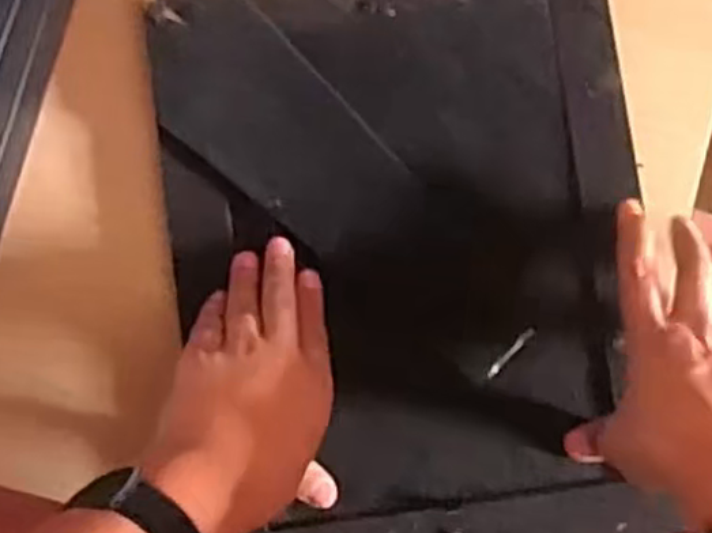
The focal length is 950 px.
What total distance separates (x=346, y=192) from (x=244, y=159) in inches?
2.58

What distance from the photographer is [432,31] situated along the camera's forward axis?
1.916ft

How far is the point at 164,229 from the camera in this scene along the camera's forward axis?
0.592 metres

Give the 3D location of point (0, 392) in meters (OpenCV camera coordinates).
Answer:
(-0.212, 0.076, 0.581)

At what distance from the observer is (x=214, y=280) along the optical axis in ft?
1.890

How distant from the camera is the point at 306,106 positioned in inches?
22.86

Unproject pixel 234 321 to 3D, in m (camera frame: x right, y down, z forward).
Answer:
(-0.065, 0.030, 0.522)

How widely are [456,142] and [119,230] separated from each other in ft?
0.704

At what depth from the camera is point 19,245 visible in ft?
1.931

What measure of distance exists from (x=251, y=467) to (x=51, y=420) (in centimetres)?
19.3

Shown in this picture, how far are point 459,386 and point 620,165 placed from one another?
0.167m

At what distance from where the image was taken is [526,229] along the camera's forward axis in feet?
1.867

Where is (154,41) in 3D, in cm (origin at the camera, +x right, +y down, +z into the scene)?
(-12.1, -13.7, 58.7)

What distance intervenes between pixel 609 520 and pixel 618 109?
0.811ft

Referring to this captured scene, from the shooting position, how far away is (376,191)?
577 millimetres

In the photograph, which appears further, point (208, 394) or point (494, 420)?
point (494, 420)

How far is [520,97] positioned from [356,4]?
0.117 meters

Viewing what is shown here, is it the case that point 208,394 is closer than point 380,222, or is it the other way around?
point 208,394

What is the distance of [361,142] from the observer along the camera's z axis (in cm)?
57.8

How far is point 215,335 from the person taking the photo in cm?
51.2

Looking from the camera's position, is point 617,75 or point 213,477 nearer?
point 213,477
